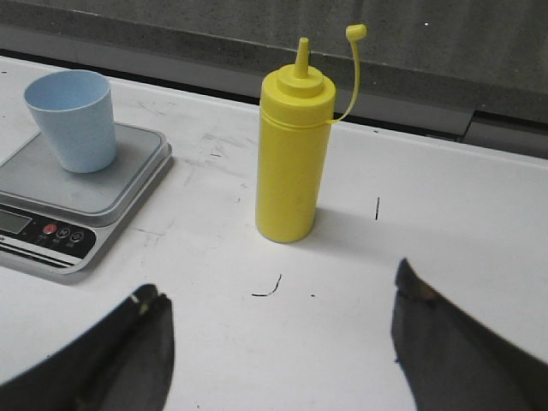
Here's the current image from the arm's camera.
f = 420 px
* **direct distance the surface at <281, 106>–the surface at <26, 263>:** 10.4 inches
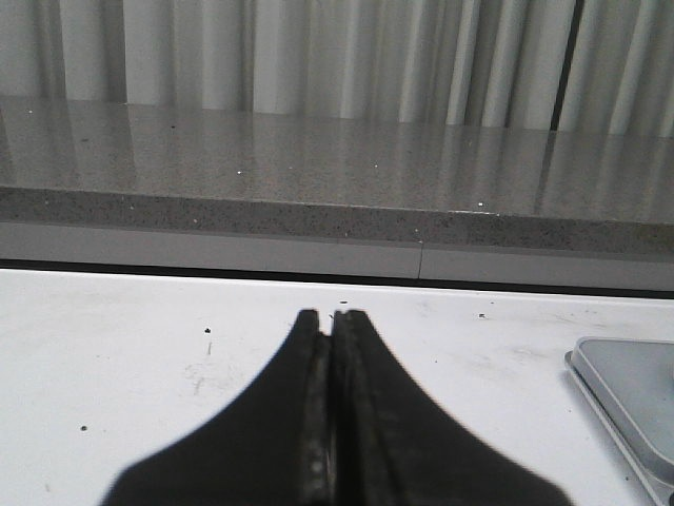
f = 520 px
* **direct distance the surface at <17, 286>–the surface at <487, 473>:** 23.8 inches
